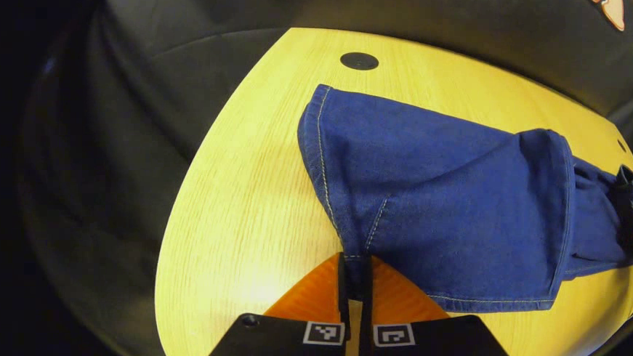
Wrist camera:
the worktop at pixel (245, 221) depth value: 17.3 cm
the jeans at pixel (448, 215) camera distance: 15.8 cm
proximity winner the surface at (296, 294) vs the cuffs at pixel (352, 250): the surface at (296, 294)
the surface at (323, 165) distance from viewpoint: 18.0 cm
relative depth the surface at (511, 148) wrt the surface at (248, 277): 3.3 cm
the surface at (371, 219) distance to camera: 16.2 cm
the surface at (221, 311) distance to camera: 13.7 cm
